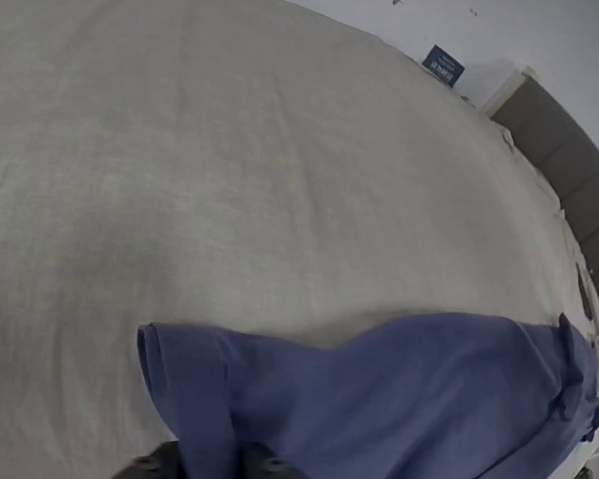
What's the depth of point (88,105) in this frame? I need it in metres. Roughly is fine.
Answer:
0.16
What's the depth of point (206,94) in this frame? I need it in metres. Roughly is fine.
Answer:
0.22
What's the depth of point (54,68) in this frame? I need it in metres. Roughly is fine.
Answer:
0.17
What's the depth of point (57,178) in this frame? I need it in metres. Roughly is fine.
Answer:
0.12
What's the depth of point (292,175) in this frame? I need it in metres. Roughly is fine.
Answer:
0.21
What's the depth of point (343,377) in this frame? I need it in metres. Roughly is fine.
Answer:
0.14
